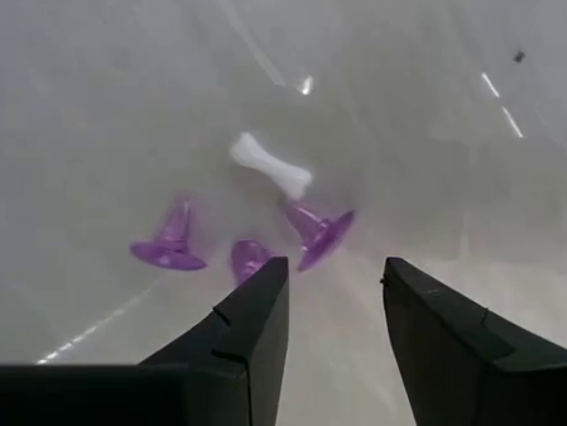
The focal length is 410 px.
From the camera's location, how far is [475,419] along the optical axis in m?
0.062

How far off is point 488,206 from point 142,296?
11.7cm

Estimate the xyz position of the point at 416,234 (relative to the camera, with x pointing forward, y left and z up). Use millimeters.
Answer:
(123, -40, -6)

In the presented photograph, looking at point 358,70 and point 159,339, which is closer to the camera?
point 358,70

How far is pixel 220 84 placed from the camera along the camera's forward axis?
121 mm

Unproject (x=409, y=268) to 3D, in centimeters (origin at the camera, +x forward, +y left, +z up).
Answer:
(9.7, -3.0, -1.3)

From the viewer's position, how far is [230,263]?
136mm

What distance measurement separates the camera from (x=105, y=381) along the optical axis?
35 mm

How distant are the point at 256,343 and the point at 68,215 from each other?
0.346 ft

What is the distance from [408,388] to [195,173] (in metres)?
0.085

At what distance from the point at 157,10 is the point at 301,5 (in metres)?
0.041

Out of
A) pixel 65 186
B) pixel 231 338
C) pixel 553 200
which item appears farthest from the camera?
pixel 65 186

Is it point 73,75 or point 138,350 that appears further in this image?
point 138,350

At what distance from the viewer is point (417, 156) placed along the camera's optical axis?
0.116 m

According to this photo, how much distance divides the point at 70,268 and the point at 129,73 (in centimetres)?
7.2

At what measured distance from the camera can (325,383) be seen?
0.144m

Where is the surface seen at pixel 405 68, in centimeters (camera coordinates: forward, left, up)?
(11.0, -3.4, 3.9)

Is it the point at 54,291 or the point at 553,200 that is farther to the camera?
the point at 54,291

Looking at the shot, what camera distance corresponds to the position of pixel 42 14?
124 millimetres

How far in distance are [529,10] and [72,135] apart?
13.7cm

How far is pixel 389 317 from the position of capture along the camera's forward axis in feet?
0.325

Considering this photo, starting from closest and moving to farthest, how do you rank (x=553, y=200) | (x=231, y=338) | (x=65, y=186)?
(x=231, y=338), (x=553, y=200), (x=65, y=186)

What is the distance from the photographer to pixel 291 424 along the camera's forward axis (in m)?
0.151
